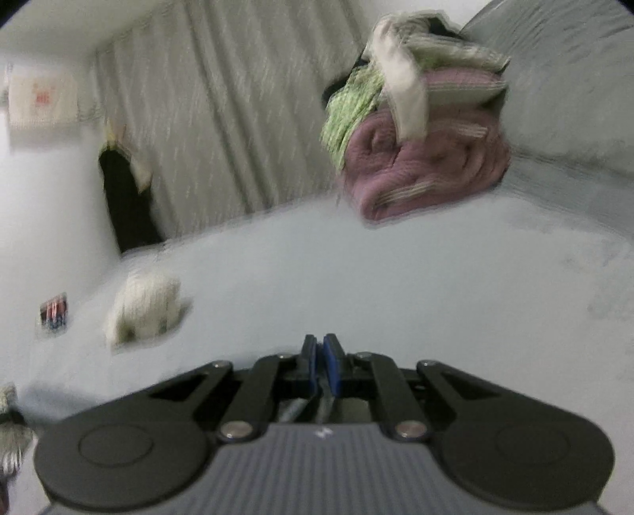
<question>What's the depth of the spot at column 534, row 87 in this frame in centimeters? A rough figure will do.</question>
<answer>Roughly 53 centimetres from the viewpoint.</answer>
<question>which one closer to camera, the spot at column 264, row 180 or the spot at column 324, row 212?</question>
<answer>Looks like the spot at column 324, row 212.</answer>
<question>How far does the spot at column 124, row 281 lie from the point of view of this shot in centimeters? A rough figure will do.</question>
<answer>Close to 116 centimetres.</answer>
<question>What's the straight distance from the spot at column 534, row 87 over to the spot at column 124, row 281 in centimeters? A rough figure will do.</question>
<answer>Around 174 centimetres.</answer>
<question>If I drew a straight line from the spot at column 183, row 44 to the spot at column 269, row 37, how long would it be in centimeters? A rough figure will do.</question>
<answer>Roughly 80 centimetres.</answer>
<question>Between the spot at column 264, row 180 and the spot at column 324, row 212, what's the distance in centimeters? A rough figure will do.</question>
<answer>I'd say 142 centimetres.</answer>
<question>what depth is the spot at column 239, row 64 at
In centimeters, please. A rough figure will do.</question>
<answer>Somewhere near 195 centimetres.</answer>
